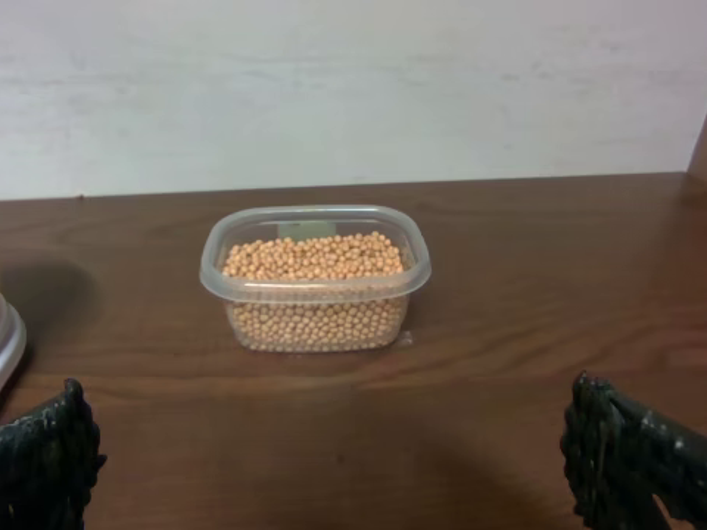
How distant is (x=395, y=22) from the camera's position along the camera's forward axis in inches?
20.79

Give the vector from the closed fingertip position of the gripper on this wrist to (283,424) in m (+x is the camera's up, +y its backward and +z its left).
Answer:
(-0.064, -0.197, 0.037)

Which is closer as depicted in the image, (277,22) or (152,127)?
(277,22)

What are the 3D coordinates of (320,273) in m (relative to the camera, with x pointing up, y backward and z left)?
(-0.006, -0.332, 0.023)

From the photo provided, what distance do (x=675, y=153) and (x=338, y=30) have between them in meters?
0.481

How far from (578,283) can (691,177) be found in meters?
0.352

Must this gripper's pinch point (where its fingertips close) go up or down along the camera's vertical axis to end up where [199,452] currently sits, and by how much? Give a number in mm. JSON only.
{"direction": "down", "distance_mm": 75}

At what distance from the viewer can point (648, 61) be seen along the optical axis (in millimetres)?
593

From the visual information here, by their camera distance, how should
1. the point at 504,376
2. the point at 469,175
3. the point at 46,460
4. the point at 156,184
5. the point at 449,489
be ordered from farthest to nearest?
the point at 469,175 > the point at 156,184 > the point at 504,376 > the point at 449,489 > the point at 46,460

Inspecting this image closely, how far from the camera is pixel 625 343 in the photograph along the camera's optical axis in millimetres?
367

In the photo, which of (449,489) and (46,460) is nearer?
(46,460)

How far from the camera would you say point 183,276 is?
16.88 inches

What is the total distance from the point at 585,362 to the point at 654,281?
0.150 metres

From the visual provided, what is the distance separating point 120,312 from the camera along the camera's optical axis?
382 mm

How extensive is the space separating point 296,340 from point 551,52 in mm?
471

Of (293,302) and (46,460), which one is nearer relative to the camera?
(46,460)

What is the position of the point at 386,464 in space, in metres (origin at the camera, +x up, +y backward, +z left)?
(-0.113, -0.271, -0.018)

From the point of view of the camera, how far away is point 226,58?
1.703ft

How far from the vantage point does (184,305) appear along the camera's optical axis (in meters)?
0.392

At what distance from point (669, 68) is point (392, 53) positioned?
344 mm

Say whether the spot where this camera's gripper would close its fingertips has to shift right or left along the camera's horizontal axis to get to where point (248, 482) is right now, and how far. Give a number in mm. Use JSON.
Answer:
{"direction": "left", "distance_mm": 51}

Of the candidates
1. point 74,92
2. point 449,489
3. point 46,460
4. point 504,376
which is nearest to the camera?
point 46,460

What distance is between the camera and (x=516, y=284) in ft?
1.413

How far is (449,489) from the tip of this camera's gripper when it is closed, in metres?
0.195

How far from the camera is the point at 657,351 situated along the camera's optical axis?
0.361m

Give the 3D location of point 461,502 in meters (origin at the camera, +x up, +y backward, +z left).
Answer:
(-0.124, -0.253, -0.056)

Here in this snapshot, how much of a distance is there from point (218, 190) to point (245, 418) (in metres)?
0.368
